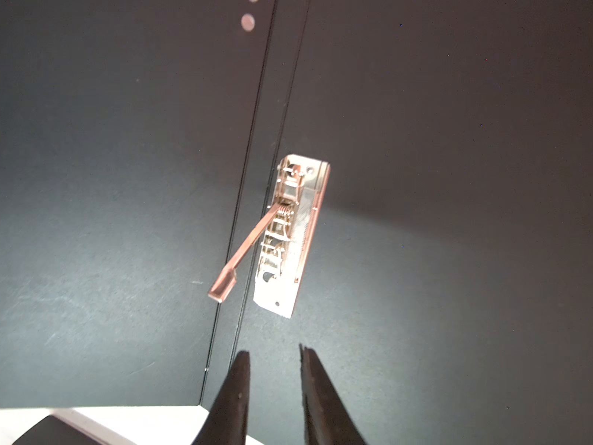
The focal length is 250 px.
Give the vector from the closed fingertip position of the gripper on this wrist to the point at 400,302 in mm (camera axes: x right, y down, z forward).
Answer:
(71, -5, 62)

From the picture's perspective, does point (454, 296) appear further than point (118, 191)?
No

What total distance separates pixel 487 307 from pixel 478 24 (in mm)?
136

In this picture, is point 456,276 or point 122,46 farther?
point 122,46

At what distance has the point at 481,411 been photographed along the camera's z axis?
0.507ft

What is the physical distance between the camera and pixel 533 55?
12.9cm

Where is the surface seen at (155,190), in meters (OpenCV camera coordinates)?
(-0.111, -0.023, 0.185)

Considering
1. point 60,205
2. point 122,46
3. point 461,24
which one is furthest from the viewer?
point 60,205

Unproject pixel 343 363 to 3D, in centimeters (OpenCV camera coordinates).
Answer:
(3.0, 8.8, 16.9)

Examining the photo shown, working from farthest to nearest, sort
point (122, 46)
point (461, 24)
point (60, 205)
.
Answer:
point (60, 205) → point (122, 46) → point (461, 24)

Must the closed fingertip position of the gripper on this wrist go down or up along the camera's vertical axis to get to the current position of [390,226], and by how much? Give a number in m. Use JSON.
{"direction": "up", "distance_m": 0.048}

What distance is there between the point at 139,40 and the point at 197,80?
0.06 metres

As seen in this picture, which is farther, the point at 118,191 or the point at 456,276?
the point at 118,191

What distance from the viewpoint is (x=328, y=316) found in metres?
0.17

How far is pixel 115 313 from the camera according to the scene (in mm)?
213

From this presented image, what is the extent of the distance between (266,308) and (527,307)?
0.480 ft

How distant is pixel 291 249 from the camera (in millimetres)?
165

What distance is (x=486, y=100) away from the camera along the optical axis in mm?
134

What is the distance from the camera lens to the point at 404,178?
0.15 m

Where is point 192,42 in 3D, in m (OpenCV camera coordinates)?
(-0.072, -0.115, 0.163)

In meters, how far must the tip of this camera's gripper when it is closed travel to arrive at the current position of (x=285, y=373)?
0.10

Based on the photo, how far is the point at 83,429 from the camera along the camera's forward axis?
0.25m

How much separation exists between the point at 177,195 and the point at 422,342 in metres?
0.19

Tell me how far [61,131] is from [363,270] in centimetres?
27.1

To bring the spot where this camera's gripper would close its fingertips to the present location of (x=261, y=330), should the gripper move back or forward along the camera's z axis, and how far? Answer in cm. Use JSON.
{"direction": "forward", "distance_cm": 8.5}

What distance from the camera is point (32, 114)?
205mm

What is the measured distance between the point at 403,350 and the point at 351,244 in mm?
68
